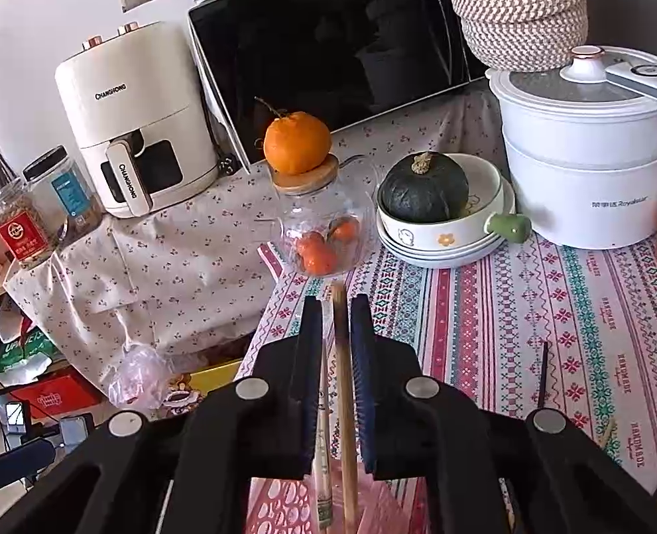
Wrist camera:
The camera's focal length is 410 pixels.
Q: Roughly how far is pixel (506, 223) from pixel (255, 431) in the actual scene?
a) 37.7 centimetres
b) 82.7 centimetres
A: a) 37.7 centimetres
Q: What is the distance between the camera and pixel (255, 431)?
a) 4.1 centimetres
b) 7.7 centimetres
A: b) 7.7 centimetres
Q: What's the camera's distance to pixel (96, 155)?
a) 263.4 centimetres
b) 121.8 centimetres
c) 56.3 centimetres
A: c) 56.3 centimetres
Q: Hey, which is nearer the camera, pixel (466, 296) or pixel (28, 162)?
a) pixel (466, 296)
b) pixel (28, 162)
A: a) pixel (466, 296)
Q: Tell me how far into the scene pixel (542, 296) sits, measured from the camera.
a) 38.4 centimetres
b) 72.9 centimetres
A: a) 38.4 centimetres
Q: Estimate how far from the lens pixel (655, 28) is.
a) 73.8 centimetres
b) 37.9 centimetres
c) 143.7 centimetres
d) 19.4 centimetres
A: b) 37.9 centimetres
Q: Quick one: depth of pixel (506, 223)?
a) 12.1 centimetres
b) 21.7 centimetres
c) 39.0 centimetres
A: c) 39.0 centimetres
